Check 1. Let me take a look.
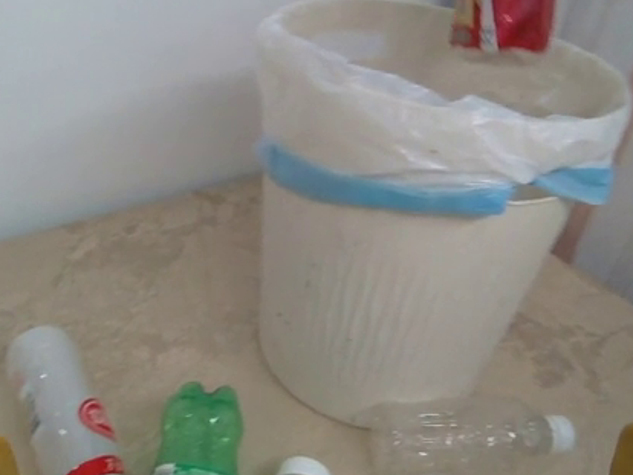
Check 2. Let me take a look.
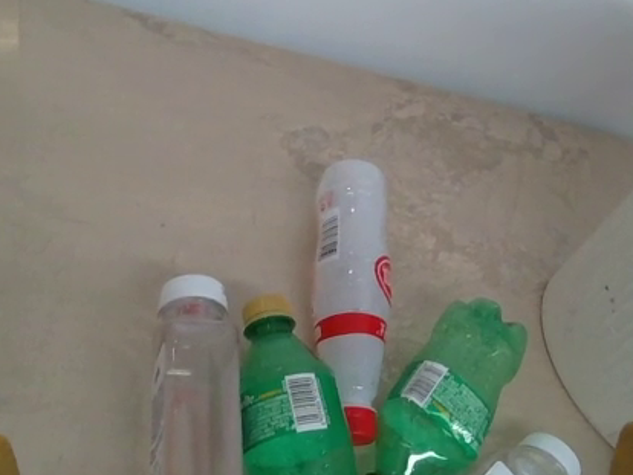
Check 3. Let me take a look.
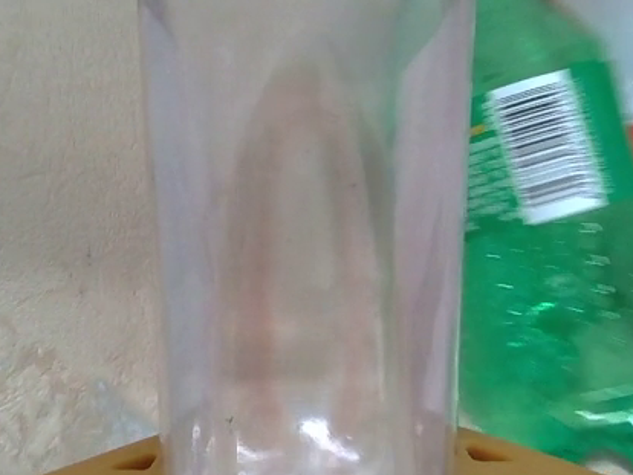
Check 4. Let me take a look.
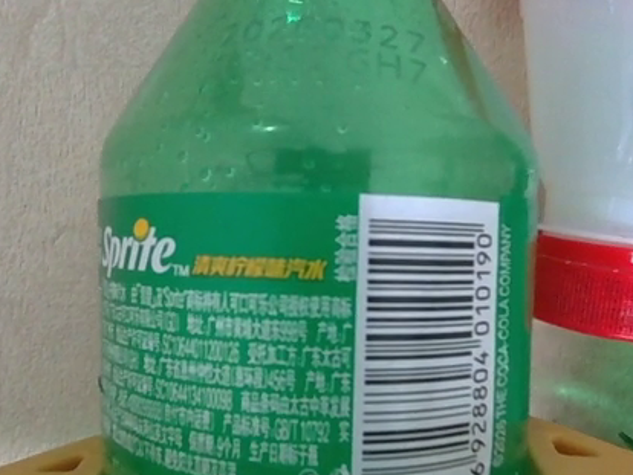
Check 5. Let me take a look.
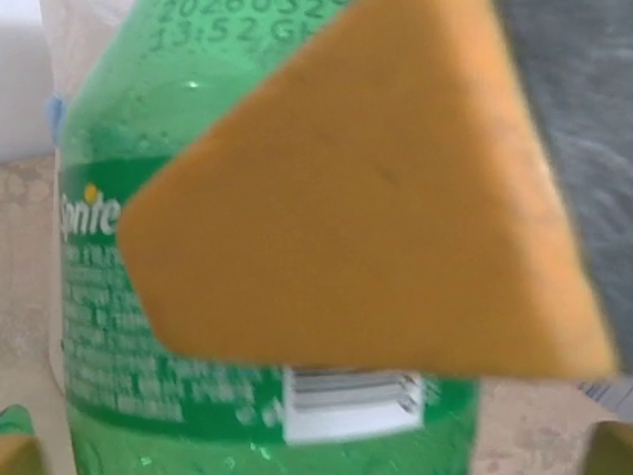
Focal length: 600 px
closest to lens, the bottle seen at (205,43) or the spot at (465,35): The spot at (465,35).
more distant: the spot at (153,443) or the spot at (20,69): The spot at (20,69).
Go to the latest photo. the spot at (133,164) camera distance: 8 centimeters.
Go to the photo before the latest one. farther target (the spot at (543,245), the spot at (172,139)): The spot at (543,245).
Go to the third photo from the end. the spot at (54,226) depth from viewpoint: 18 centimeters.
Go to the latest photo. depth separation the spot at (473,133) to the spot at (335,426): 3 centimeters.
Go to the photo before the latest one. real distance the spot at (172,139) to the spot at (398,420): 4 centimeters.
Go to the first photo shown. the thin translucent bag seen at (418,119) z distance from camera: 32 centimeters.
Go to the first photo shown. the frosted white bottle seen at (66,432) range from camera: 41 centimeters.
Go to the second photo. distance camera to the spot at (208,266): 42 centimeters.
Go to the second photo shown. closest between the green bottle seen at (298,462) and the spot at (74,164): The green bottle seen at (298,462).
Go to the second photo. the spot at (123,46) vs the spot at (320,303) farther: The spot at (123,46).
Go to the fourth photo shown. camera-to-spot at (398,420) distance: 6 centimeters.
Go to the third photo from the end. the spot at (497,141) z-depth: 13 centimeters.
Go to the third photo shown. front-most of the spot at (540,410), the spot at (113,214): The spot at (540,410).
